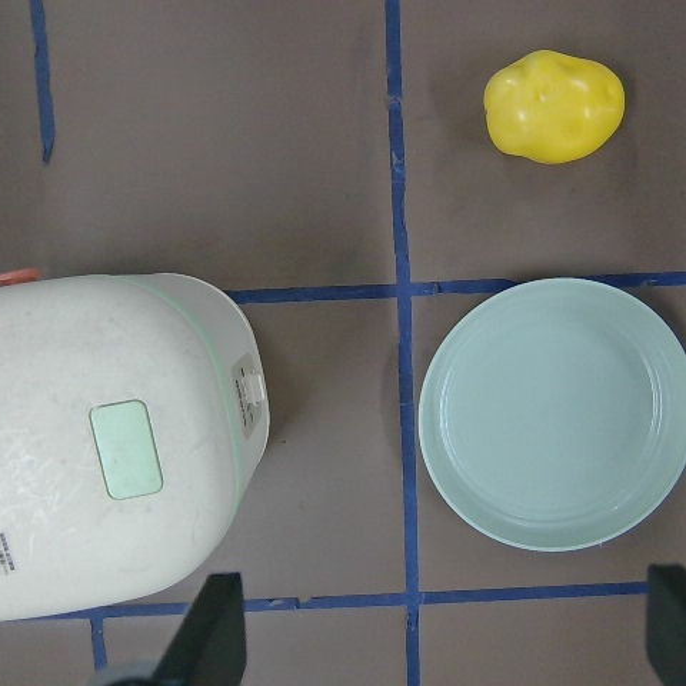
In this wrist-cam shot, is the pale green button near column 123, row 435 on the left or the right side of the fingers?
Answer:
left
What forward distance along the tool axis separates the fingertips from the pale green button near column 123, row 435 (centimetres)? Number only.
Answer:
14.7
